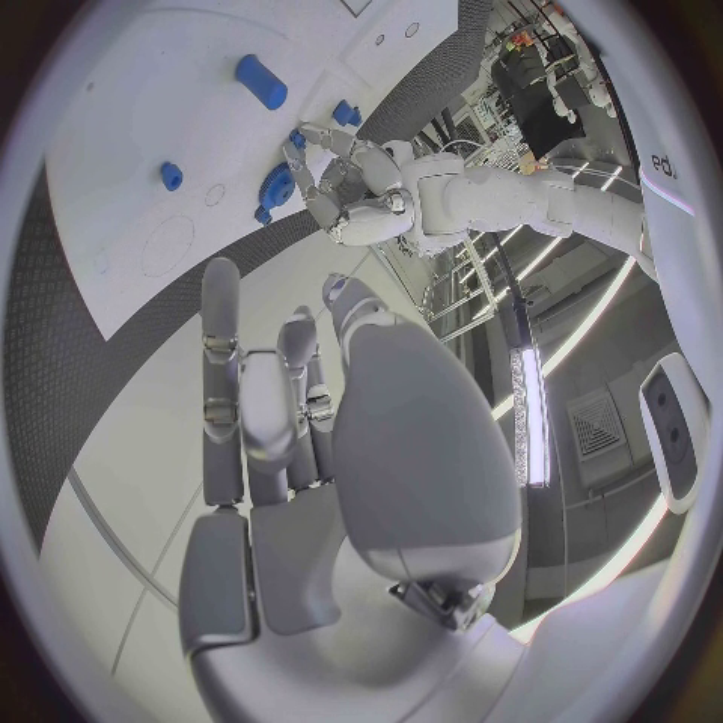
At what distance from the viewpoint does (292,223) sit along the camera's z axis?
405 millimetres

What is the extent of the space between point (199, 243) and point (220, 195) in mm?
58

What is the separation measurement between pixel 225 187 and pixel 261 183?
0.060m

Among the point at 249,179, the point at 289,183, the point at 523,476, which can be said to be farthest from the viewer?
the point at 523,476

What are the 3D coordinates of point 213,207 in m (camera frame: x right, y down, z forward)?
(-0.153, -0.133, 0.164)

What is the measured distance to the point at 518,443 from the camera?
515 mm

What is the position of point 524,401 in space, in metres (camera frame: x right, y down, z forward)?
(0.577, 0.110, 0.537)

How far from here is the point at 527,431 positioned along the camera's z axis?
505mm

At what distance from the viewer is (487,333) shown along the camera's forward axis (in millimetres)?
2467

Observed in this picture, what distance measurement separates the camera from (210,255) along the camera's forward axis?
223 millimetres

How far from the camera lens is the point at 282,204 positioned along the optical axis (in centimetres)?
24.5

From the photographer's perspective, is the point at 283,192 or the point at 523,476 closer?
the point at 283,192

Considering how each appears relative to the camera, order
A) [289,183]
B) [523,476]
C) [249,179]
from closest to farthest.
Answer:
[249,179], [289,183], [523,476]

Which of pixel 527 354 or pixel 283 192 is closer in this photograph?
pixel 283 192

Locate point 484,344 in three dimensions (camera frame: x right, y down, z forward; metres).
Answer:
(1.778, -0.184, 2.443)

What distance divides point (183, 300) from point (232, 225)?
0.392 ft

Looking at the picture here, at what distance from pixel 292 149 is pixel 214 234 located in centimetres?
12.7

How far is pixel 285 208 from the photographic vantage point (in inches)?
12.34

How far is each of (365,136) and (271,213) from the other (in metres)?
0.220

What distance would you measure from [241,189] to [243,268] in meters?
0.205

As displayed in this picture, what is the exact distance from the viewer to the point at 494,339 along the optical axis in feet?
7.630

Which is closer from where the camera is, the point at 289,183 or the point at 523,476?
the point at 289,183

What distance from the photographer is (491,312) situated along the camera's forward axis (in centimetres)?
120.0
